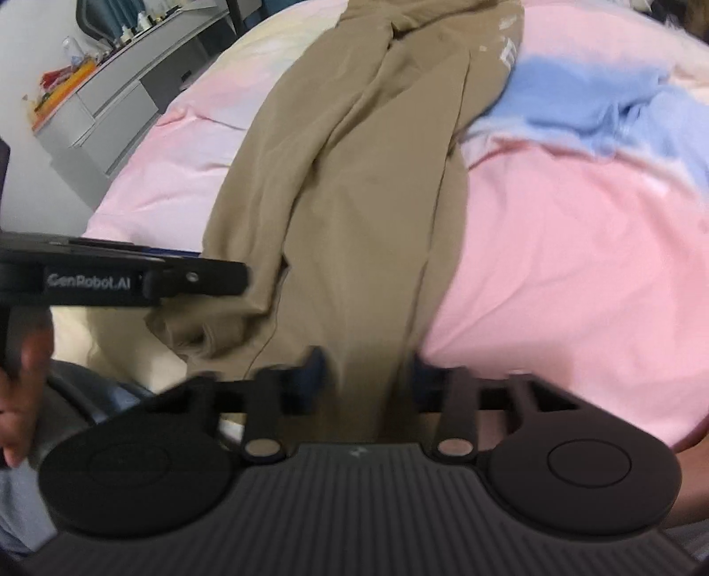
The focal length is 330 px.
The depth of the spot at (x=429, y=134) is 19.1 centimetres.
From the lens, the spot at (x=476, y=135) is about 20.5 centimetres away.
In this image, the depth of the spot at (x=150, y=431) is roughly 5.4 centimetres.
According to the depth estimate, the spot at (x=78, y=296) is 9.6 centimetres from the camera.
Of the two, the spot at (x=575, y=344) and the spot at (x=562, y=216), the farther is the spot at (x=562, y=216).
